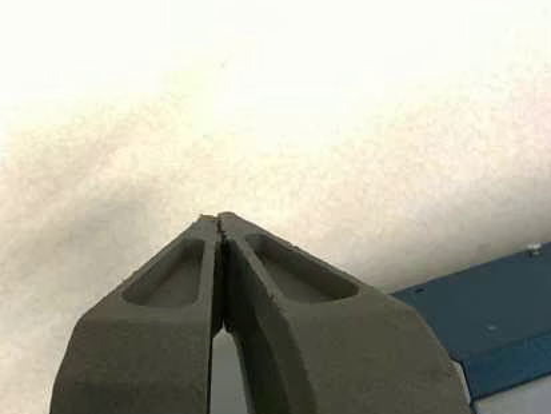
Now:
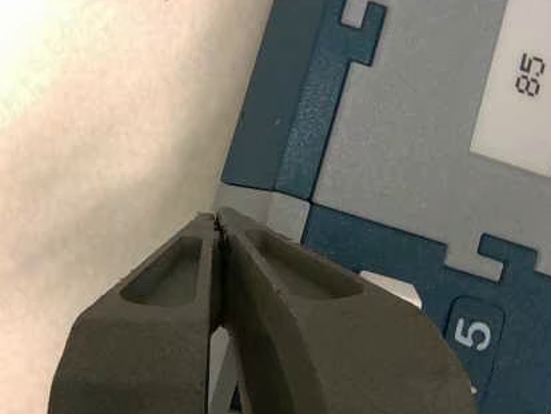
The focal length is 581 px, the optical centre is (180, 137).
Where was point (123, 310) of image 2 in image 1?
on the gripper
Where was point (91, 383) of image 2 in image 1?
on the gripper
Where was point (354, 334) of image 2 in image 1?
on the gripper
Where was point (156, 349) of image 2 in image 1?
on the gripper
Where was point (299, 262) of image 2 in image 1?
on the gripper
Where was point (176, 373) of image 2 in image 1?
on the gripper
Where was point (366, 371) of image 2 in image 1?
on the gripper
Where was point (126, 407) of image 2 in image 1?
on the gripper
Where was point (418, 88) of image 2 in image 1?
out of view
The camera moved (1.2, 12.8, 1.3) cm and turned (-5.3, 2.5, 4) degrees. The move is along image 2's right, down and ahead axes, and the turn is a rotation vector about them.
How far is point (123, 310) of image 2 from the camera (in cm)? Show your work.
In image 1: it moves with the camera, so can't triangulate
Estimated depth ≈ 8.6 cm
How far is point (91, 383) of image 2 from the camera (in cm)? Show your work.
In image 1: it moves with the camera, so can't triangulate
Estimated depth ≈ 7.1 cm
